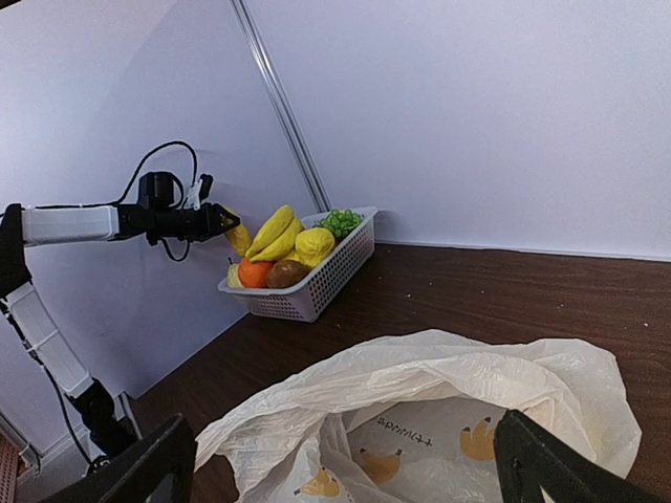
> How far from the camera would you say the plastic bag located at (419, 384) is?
28.7 cm
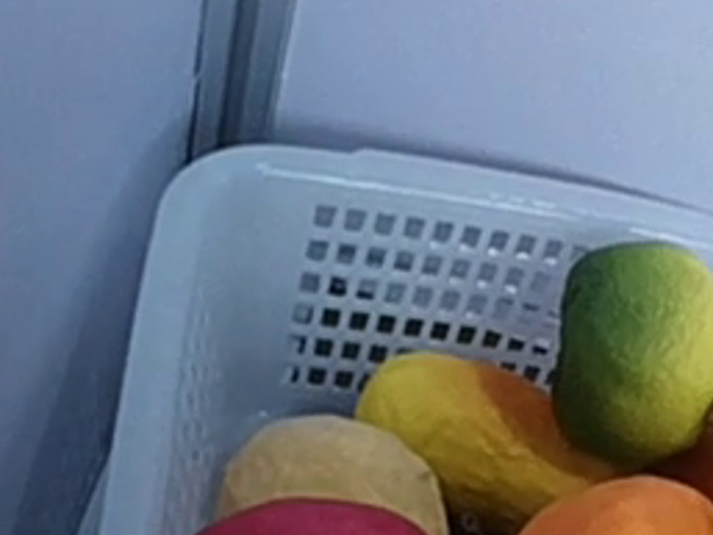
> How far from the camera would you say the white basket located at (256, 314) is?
32.7 cm
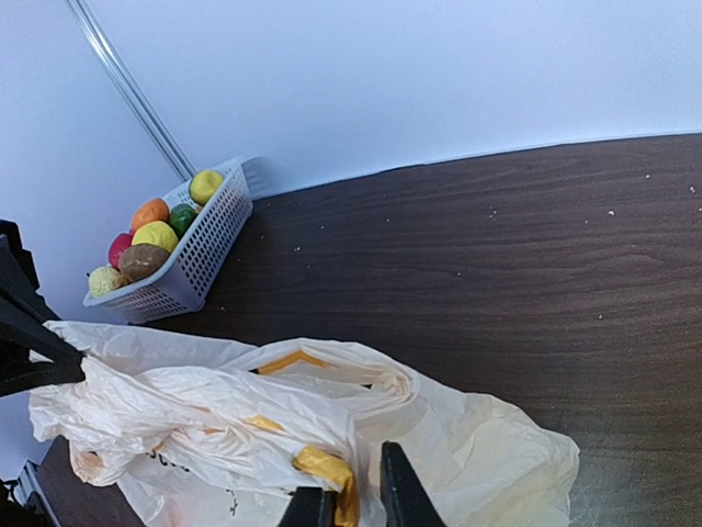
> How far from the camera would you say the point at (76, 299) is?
58.1 cm
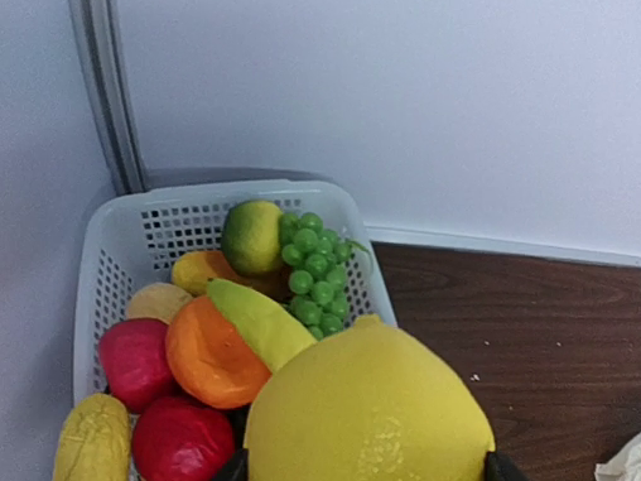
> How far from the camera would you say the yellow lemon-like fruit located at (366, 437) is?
7.3 cm
